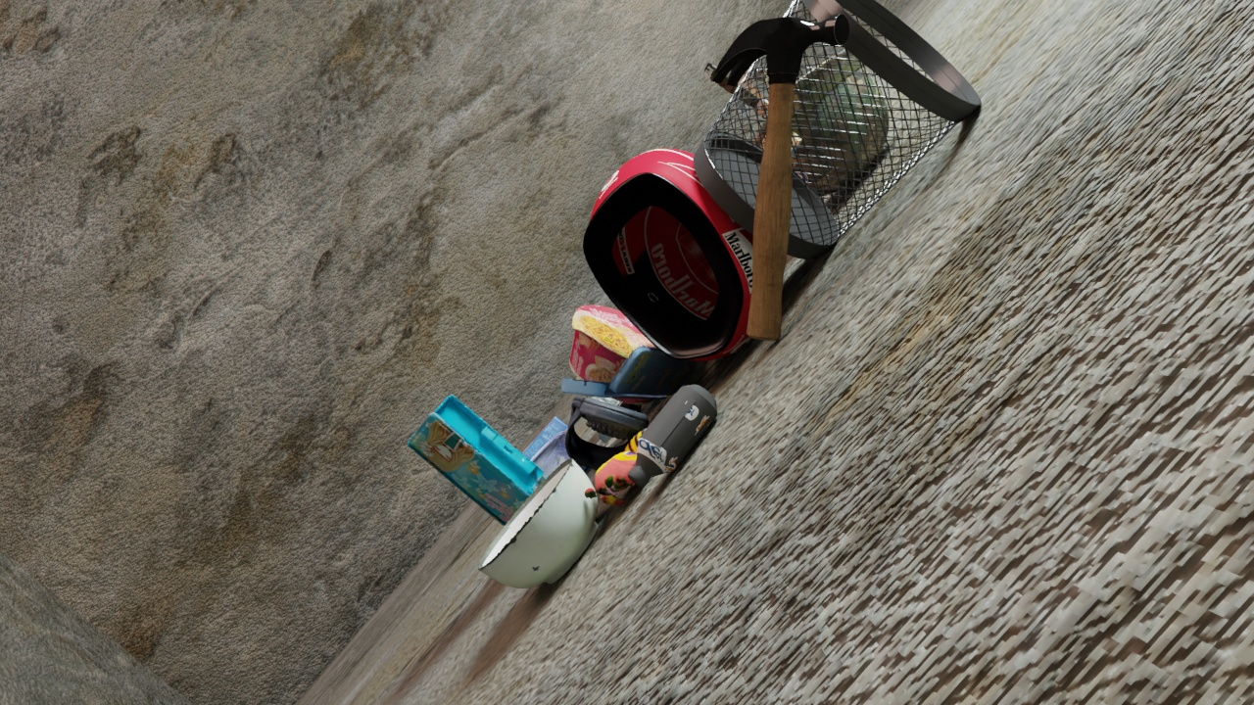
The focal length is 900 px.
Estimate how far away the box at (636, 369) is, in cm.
109.4
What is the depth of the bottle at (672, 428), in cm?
86.0
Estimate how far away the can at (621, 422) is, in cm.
131.8
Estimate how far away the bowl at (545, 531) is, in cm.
96.7
